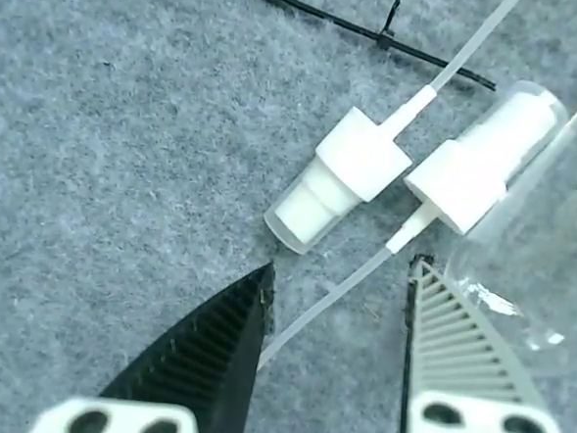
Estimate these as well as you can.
Measured in 3D, the distance from the dip tube at (317, 312) to the spot at pixel (82, 414) is eighty-five millimetres.
The distance between the lens and the dip tube at (317, 312) is one hundred forty-eight millimetres.
Going straight from the spot at pixel (162, 118) to the spot at pixel (116, 349) covers eighty-two millimetres.
The spot at pixel (116, 349) has a depth from the camera of one hundred fifty-six millimetres.
The Euclidean distance from the spot at pixel (89, 190) to the spot at pixel (321, 11) measures ninety-three millimetres.
Of the pair the spot at pixel (82, 414) and the spot at pixel (542, 210), the one farther out is the spot at pixel (542, 210).
